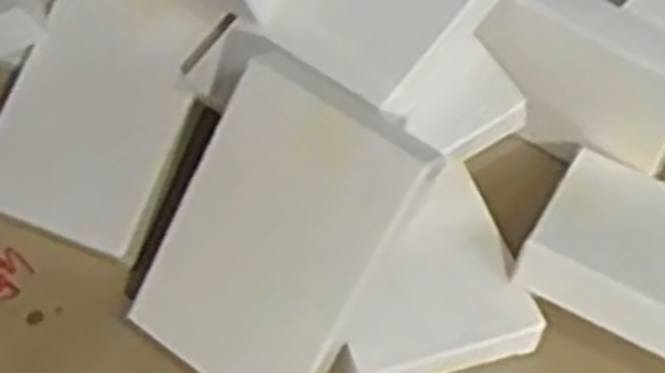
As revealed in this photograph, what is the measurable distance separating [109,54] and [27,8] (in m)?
0.038

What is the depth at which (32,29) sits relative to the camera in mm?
431

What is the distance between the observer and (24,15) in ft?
1.385

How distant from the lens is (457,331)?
395 mm

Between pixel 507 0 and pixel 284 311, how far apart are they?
0.150 metres

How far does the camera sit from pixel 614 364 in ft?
1.361

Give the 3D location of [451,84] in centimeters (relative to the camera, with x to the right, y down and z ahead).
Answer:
(4.4, -3.8, 40.2)

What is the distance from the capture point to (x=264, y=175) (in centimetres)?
37.0

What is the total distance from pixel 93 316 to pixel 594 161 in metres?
0.205

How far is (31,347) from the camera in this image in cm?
40.6

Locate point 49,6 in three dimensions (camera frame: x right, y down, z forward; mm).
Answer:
(-117, -74, 438)

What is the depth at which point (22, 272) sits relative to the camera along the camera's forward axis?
1.377 feet

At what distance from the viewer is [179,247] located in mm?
385

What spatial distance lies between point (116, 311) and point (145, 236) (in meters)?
0.030

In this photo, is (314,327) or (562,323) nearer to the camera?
(314,327)

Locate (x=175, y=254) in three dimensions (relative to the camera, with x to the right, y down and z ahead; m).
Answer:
(-0.056, 0.024, 0.386)

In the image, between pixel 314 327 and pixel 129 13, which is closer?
pixel 314 327

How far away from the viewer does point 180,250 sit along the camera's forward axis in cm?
38.5

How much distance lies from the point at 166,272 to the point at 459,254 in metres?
0.109

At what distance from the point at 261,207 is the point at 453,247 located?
0.081 meters
